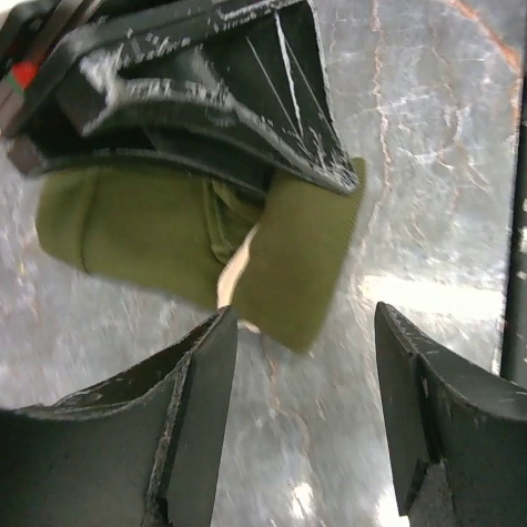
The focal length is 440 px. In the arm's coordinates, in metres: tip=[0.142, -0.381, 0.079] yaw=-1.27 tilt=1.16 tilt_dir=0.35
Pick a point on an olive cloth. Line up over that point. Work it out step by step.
Olive cloth: at (153, 227)
Going straight down, the gripper lands at: (315, 329)
Error right in the image ≈ -0.085 m
Error up in the image ≈ 0.056 m
Image right, in the arm's axes = (cos(yaw), sin(yaw)) = (cos(-1.27), sin(-1.27)) = (0.296, -0.955)
Image up, in the arm's axes = (-sin(yaw), cos(yaw)) = (0.955, 0.296)
Move = error right × image right + error up × image up = -0.085 × (0.296, -0.955) + 0.056 × (0.955, 0.296) = (0.028, 0.098) m
Goal = tip + move = (0.142, -0.381) + (0.028, 0.098) = (0.170, -0.283) m
Length of the move = √(0.028² + 0.098²) = 0.102 m
Lined up already (within 0.02 m)? 0.102 ≥ 0.02, so no
